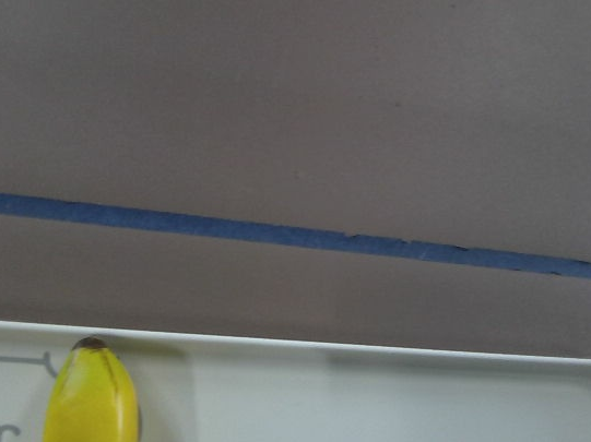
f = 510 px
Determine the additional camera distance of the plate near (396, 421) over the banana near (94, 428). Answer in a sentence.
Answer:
The gap is 5.0 cm.
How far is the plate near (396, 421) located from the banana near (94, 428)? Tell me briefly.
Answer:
13.4 cm
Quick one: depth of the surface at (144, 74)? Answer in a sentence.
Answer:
I'd estimate 26.3 cm.
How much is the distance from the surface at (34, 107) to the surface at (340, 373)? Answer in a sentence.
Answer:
My estimate is 19.5 cm.
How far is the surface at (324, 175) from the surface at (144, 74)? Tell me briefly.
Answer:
10.5 cm or so.
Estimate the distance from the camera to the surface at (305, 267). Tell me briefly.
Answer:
25.2 cm or so.
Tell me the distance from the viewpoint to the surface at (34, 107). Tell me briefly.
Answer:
Somewhere near 25.0 cm.
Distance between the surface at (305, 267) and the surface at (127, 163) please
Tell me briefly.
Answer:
Around 10.1 cm, point to point.
